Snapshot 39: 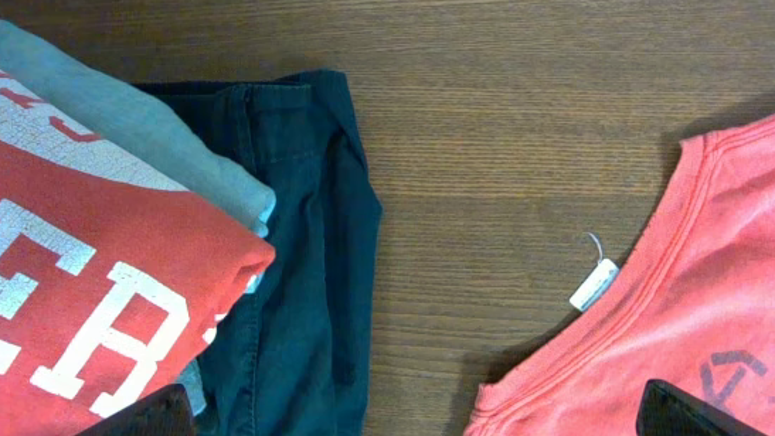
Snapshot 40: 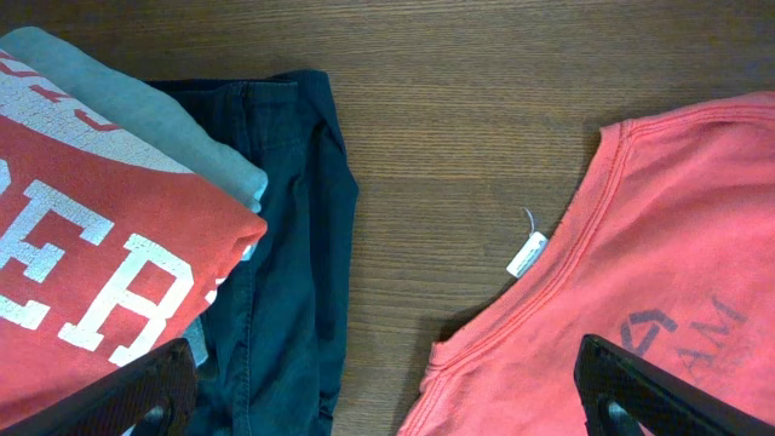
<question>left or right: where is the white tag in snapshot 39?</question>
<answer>Right.</answer>
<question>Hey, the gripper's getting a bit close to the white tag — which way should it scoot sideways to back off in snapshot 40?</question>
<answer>Left.</answer>
